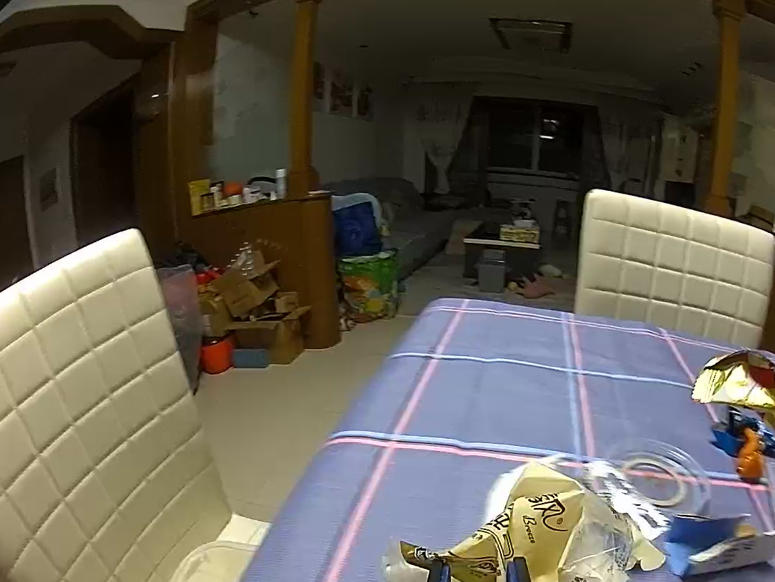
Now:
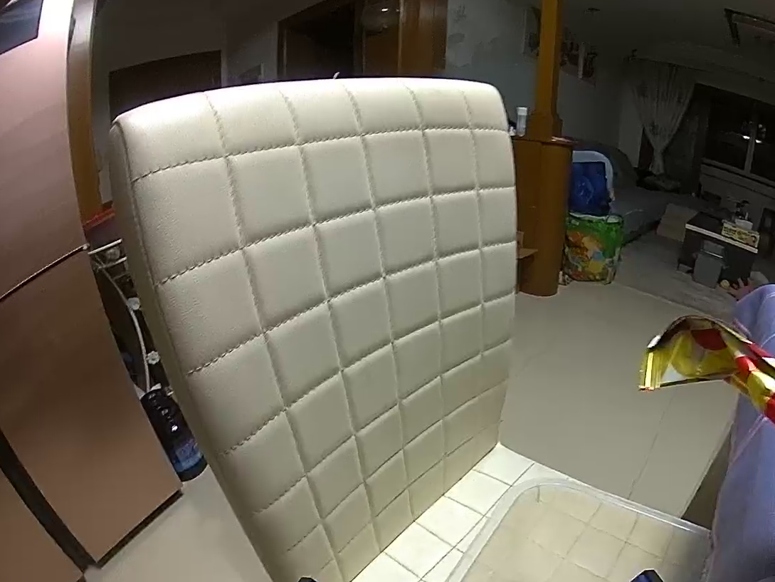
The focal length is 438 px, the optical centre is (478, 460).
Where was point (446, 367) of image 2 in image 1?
[146, 472]
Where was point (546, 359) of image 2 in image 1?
[331, 410]
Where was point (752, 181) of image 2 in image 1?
[540, 177]
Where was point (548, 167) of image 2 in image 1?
[308, 223]
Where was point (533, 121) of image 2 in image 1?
[292, 180]
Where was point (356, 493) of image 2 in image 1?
out of view
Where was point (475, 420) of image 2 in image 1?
[195, 503]
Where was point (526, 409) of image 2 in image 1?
hidden
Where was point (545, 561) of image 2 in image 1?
out of view
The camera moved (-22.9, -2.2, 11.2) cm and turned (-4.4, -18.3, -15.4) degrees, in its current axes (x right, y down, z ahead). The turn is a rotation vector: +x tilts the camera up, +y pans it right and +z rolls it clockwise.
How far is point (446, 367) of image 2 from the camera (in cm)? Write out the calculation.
Same point in image 1: (146, 472)
Lens distortion: too large to triangulate
Depth ≈ 46.4 cm
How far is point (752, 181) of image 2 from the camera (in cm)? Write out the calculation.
Same point in image 1: (540, 177)
Lens distortion: too large to triangulate
Depth ≈ 397.5 cm
